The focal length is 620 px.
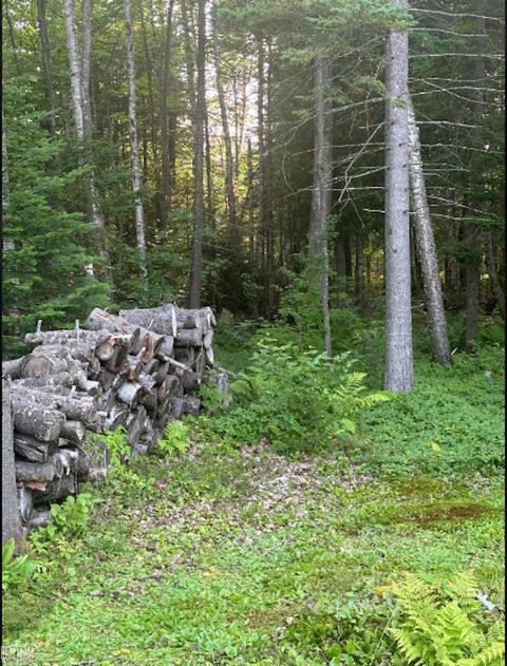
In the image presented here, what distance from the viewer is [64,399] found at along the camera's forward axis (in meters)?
6.12

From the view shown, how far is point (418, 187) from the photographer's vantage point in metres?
14.0

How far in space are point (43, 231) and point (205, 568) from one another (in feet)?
22.4

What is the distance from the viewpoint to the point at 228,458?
27.8ft

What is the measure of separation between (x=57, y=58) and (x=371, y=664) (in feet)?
82.0

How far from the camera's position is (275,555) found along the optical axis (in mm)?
5480

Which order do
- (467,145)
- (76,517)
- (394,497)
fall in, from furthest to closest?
(467,145) → (394,497) → (76,517)

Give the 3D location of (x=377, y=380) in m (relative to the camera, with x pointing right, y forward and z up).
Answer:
(2.58, 12.90, -0.99)

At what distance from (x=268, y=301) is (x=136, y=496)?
53.8ft

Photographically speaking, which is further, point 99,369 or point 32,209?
point 32,209

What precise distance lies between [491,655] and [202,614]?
77.2 inches

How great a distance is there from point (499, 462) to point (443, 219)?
15.0 meters

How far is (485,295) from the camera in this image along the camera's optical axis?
80.0 feet

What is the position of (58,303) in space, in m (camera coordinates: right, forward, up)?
(-3.08, 9.82, 0.47)

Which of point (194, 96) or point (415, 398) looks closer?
point (415, 398)

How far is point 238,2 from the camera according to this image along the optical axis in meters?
16.2

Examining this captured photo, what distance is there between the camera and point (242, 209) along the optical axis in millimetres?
27297

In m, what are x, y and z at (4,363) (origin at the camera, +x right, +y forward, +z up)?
(-3.08, 7.70, -0.38)

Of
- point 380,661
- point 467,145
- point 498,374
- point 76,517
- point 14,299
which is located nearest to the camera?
point 380,661

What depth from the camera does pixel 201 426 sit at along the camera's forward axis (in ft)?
31.5

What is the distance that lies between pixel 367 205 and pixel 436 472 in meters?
12.6

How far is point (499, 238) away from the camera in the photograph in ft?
60.4

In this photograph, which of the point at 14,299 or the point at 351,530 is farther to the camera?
the point at 14,299
